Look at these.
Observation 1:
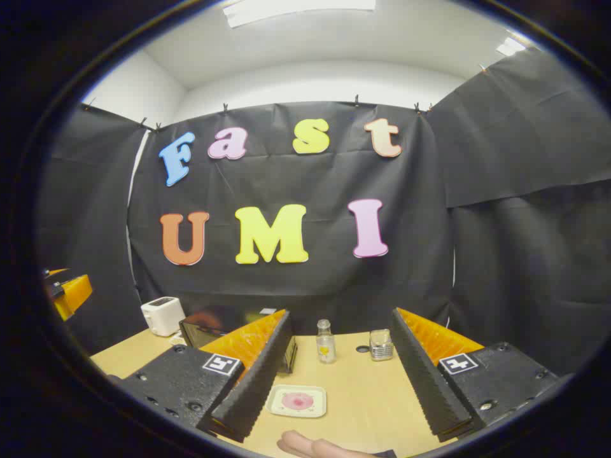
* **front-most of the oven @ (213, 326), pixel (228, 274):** the oven @ (213, 326)
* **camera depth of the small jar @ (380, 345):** 547 millimetres
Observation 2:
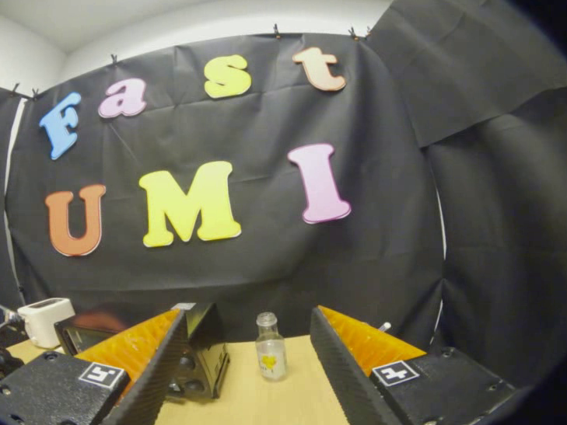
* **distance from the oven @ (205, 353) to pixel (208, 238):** 477 millimetres
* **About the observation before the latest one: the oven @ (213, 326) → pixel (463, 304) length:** 1060 millimetres
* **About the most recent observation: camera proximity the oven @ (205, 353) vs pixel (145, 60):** the oven @ (205, 353)
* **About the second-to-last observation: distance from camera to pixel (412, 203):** 940 millimetres
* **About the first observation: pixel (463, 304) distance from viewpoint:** 700 millimetres
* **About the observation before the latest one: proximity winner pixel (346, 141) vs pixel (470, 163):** pixel (470, 163)
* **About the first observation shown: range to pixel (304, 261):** 948 millimetres
